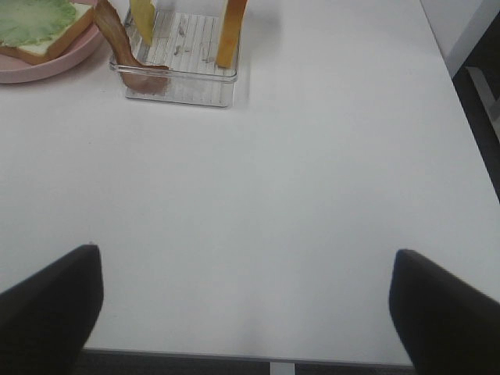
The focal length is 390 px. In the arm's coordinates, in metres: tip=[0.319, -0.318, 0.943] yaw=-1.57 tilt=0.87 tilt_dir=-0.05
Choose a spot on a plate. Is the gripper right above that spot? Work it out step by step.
Plate: pixel (16, 70)
Where the gripper would land: (229, 345)
Gap right in the image: about -0.226 m
Gap up in the image: about 0.263 m
Image right, in the arm's axes = (cos(yaw), sin(yaw)) = (cos(-1.57), sin(-1.57)) = (0.001, -1.000)
Image up, in the arm's axes = (-sin(yaw), cos(yaw)) = (1.000, 0.001)
Move = gap right * image right + gap up * image up = -0.226 * (0.001, -1.000) + 0.263 * (1.000, 0.001) = (0.263, 0.226) m
Goal = tip + move = (0.319, -0.318) + (0.263, 0.226) = (0.582, -0.092) m
Distance to move = sqrt(0.263^2 + 0.226^2) = 0.347 m
Lined up (within 0.02 m)? 0.347 >= 0.02, so no
